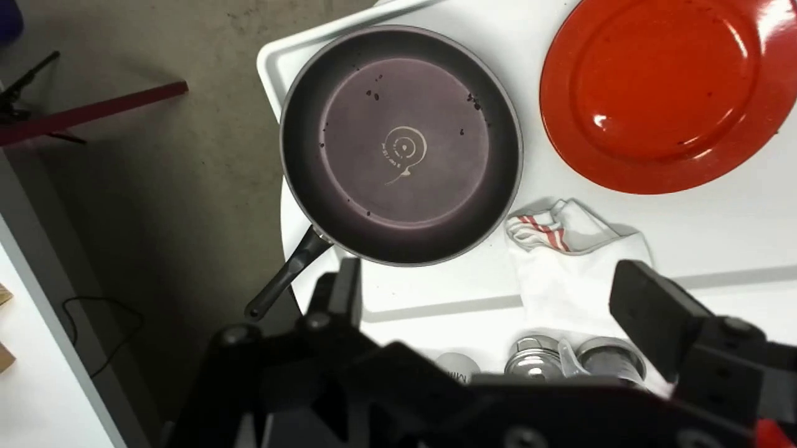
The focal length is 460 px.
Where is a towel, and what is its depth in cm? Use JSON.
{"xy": [576, 274], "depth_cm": 62.8}
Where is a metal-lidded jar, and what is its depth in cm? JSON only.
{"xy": [536, 357], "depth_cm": 71.4}
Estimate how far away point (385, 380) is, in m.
0.087
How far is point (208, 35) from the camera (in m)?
1.380
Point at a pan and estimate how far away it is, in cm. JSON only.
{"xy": [405, 180], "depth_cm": 64.7}
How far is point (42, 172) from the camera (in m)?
1.732
